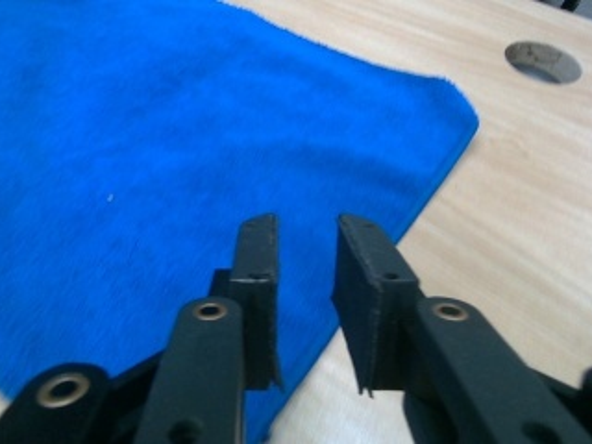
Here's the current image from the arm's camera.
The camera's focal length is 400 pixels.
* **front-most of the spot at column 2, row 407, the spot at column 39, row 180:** The spot at column 2, row 407
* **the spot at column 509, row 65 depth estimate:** 0.276 metres
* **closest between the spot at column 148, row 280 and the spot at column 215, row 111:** The spot at column 148, row 280
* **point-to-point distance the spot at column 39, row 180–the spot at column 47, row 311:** 0.068 metres
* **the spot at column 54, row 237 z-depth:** 0.166 metres
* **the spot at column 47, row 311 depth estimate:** 0.148 metres
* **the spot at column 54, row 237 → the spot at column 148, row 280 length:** 0.047 metres
